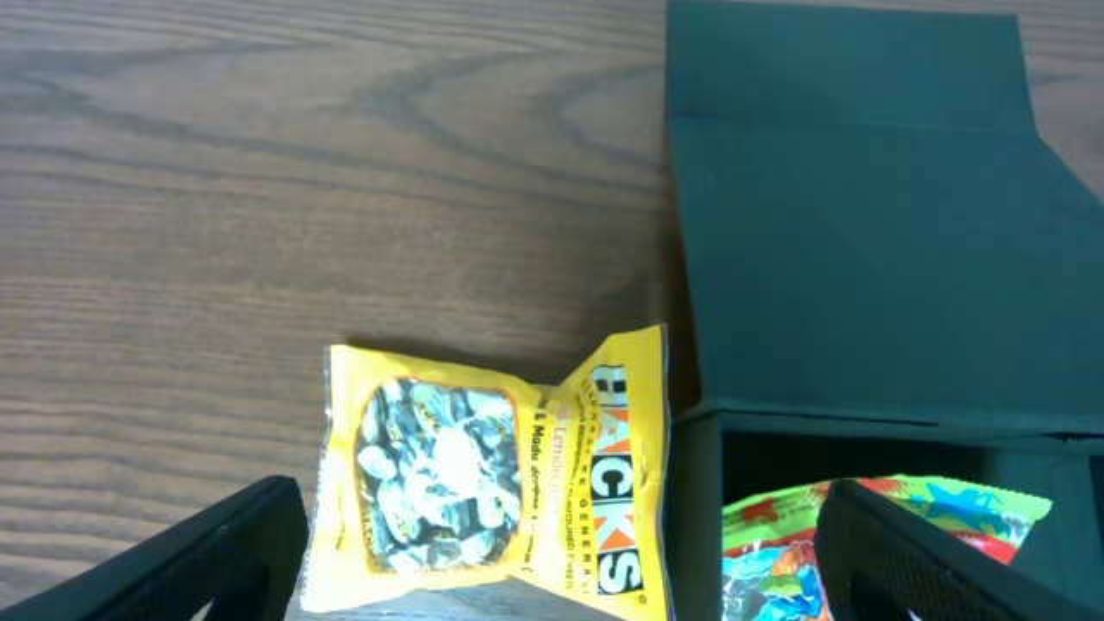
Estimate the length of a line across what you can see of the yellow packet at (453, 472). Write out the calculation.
Real size: about 14.9 cm
Endpoints: (319, 472), (664, 472)
Size in the image = 664 - 319 = 345 px
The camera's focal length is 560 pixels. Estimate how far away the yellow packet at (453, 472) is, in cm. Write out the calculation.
Distance = focal length * real size / size in the image = 560 * 14.9 / 345 = 24.2 cm
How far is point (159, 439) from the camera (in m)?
0.265
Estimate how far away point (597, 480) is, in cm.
22.4
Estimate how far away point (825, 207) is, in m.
0.252
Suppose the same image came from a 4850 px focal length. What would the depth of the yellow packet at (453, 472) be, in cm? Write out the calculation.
Distance = focal length * real size / size in the image = 4850 * 14.9 / 345 = 209.5 cm
